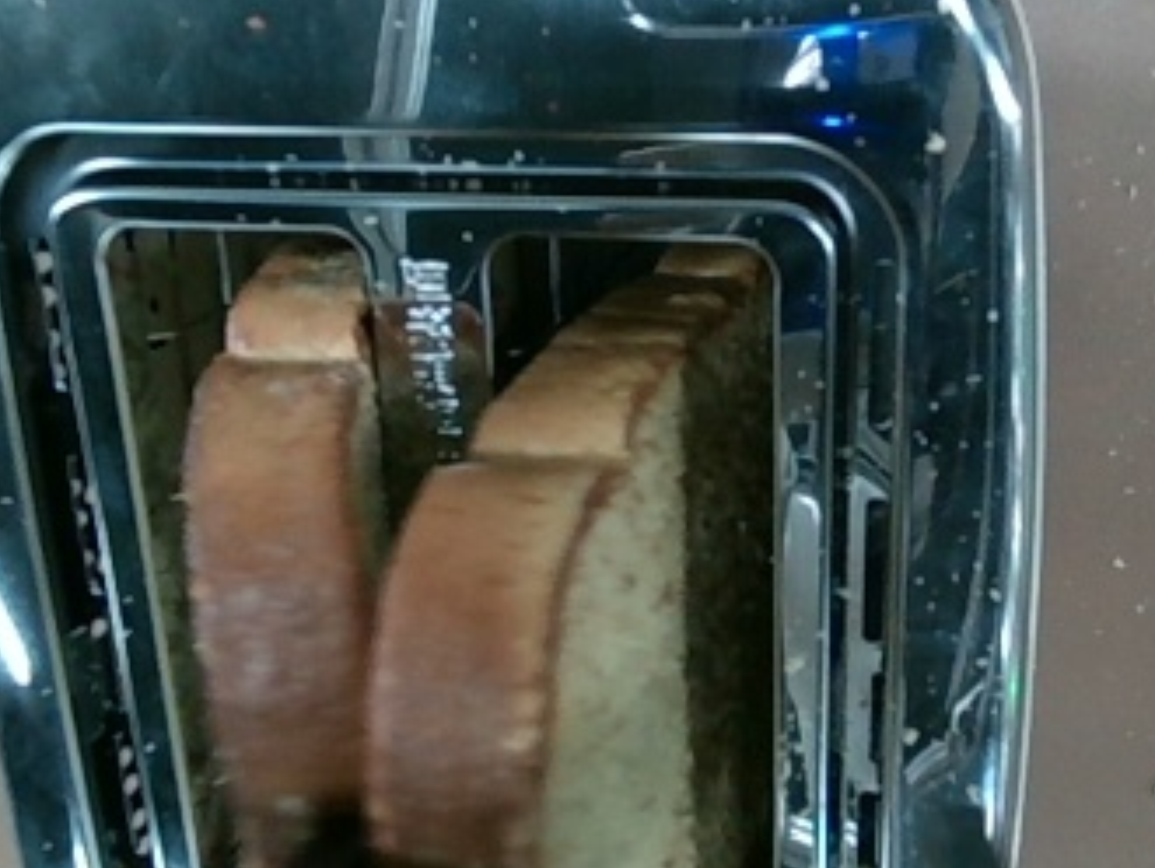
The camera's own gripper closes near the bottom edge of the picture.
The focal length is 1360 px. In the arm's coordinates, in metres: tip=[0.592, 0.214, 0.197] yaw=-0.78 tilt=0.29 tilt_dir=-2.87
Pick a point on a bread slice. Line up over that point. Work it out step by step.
Bread slice: pixel (582, 722)
Where the gripper would land: (654, 863)
Gap right in the image: about -0.003 m
Gap up in the image: about 0.033 m
Image right, in the arm's axes = (cos(yaw), sin(yaw)) = (cos(-0.78), sin(-0.78)) = (0.711, -0.703)
Image up, in the arm's axes = (-sin(yaw), cos(yaw)) = (0.703, 0.711)
Move = gap right * image right + gap up * image up = -0.003 * (0.711, -0.703) + 0.033 * (0.703, 0.711) = (0.021, 0.026) m
Goal = tip + move = (0.592, 0.214) + (0.021, 0.026) = (0.613, 0.240) m
Length of the move = sqrt(0.021^2 + 0.026^2) = 0.033 m
Lined up to begin with (within 0.02 m)? 0.033 >= 0.02, so no
